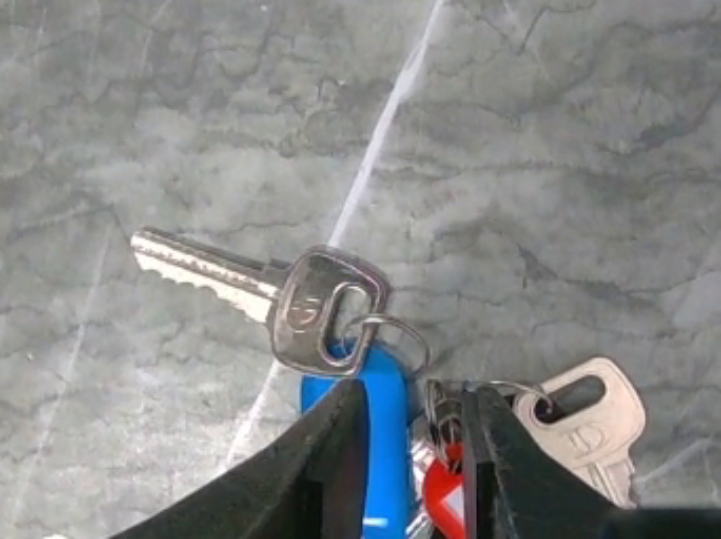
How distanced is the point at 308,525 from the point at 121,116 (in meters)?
0.103

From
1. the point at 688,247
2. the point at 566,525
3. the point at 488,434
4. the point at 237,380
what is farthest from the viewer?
the point at 237,380

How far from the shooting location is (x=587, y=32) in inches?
5.79

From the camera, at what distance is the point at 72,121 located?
0.564ft

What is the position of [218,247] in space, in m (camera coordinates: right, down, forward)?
(-0.028, -0.004, 0.171)

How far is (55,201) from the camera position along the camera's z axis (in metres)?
0.176

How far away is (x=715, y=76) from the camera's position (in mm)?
144

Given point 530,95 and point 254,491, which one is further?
point 530,95

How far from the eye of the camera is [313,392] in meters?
0.169

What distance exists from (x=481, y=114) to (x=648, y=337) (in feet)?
0.175

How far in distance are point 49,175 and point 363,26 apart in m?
0.071

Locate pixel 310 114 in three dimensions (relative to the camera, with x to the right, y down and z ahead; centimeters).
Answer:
(-0.9, -2.9, 16.1)

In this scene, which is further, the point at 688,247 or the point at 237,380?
the point at 237,380

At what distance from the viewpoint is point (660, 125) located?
0.484 ft

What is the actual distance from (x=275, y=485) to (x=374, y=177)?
0.079m

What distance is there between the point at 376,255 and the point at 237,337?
3.4cm

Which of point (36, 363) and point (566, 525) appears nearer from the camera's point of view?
point (566, 525)

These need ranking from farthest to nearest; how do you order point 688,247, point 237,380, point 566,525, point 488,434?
point 237,380 → point 688,247 → point 488,434 → point 566,525

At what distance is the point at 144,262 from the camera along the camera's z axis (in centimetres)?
17.4

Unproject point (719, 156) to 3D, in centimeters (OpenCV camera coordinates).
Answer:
(6.6, -2.1, 14.6)

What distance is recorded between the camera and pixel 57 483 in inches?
7.50

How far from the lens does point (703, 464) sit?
0.158m
